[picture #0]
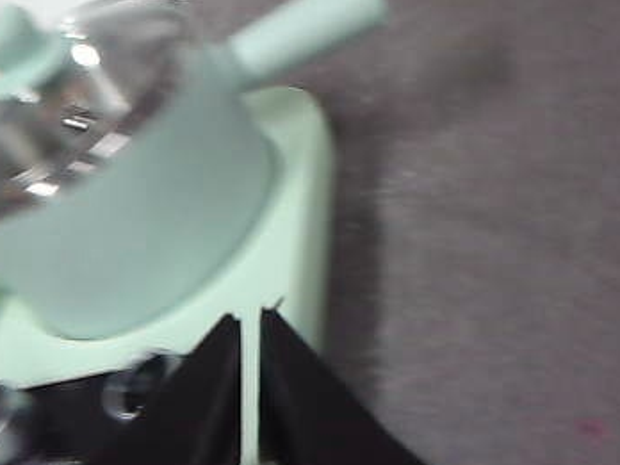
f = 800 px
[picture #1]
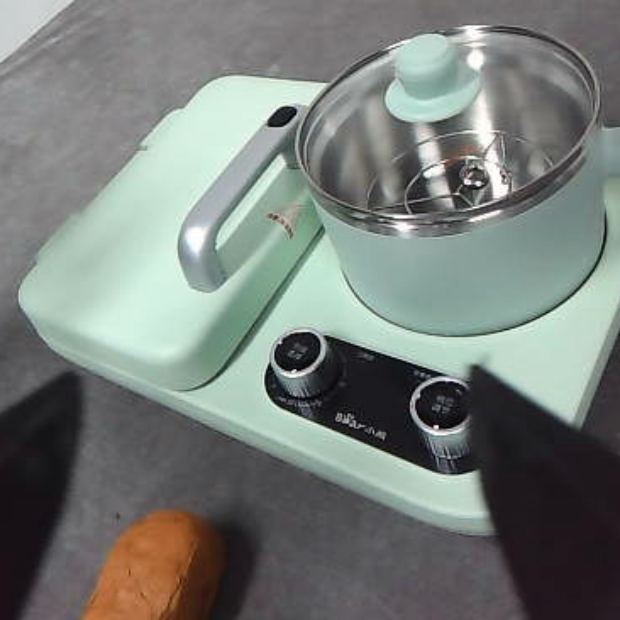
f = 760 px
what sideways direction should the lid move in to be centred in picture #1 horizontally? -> left
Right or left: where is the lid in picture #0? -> left
